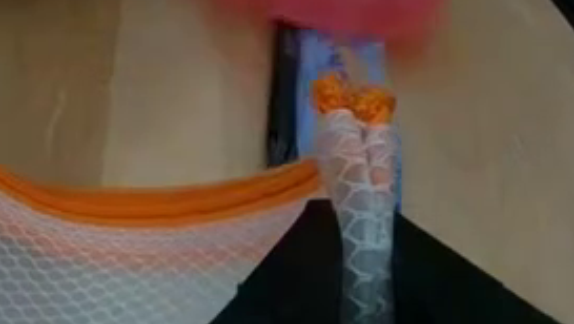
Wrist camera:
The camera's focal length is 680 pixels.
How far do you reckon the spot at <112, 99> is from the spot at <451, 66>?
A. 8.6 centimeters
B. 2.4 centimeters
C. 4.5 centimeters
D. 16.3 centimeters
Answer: D.
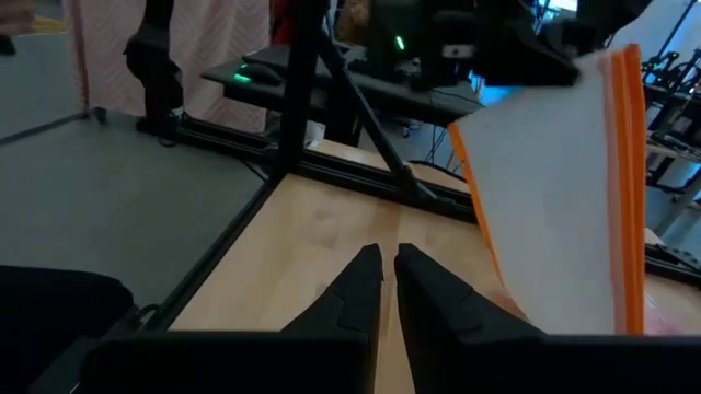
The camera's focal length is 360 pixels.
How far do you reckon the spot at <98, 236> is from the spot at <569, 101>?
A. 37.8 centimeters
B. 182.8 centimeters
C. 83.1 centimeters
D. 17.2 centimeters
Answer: B.
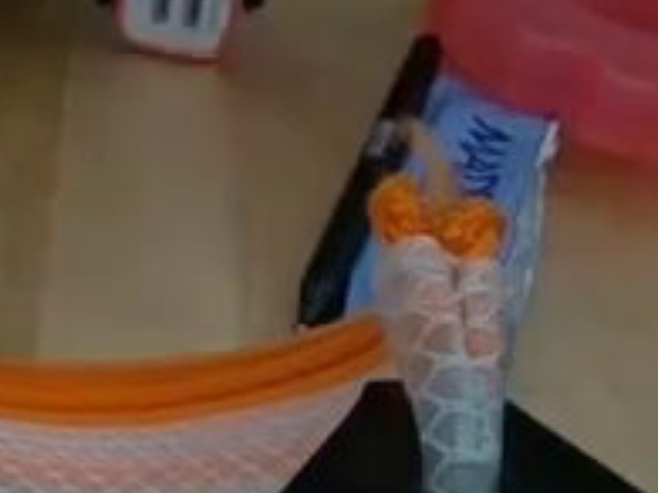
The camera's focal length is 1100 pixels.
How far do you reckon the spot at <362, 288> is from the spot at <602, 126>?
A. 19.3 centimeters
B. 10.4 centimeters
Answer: B.
